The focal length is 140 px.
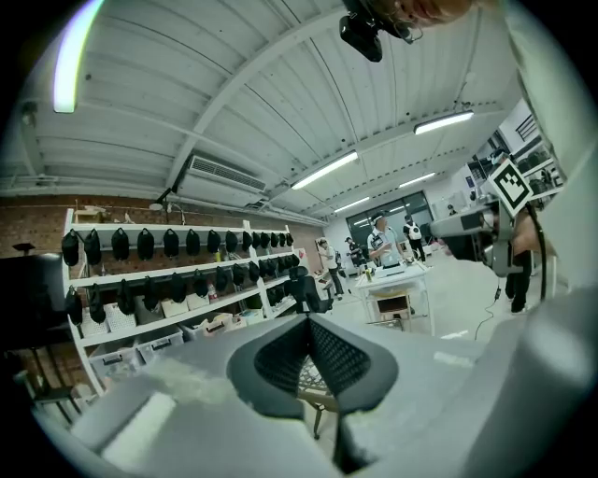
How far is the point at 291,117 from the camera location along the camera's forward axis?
4.364 feet

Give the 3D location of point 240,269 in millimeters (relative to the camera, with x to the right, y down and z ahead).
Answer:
(-717, 294, 1541)

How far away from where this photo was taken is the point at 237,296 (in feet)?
4.885

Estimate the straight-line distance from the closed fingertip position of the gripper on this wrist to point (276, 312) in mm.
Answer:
2029

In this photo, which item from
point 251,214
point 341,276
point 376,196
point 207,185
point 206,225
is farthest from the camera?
point 376,196

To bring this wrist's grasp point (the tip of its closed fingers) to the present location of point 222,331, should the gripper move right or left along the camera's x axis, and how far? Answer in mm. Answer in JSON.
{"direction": "left", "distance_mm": 758}

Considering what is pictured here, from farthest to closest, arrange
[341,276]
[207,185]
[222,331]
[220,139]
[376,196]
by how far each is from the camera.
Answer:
1. [376,196]
2. [341,276]
3. [207,185]
4. [220,139]
5. [222,331]

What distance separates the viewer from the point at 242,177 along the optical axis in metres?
1.876

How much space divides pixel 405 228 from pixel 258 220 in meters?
4.000

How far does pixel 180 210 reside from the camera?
4.323 ft

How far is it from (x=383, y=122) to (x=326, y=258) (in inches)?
123.73

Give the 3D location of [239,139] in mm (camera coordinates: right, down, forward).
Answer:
(-789, -1318, 1442)

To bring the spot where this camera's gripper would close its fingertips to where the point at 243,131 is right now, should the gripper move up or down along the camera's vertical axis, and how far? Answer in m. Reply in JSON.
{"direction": "up", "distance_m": 1.403}

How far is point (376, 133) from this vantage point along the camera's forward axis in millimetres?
1773

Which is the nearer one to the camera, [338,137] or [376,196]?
[338,137]

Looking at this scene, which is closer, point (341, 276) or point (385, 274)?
point (385, 274)

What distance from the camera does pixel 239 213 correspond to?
262.5 cm

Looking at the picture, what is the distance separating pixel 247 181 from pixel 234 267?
1.308 m

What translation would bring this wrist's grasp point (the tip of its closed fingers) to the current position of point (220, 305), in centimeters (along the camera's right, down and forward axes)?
(-86.3, 58.9, 116.2)

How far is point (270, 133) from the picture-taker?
149.7cm

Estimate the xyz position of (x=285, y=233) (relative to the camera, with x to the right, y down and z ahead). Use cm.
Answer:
(-30.7, -18.4, 251.5)

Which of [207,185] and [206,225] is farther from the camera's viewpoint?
[206,225]

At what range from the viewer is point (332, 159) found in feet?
7.105

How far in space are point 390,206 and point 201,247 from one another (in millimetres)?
5570

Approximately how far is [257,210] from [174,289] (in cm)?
223.9

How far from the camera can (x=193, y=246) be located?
3.893ft

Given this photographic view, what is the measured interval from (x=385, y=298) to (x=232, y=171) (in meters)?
2.439
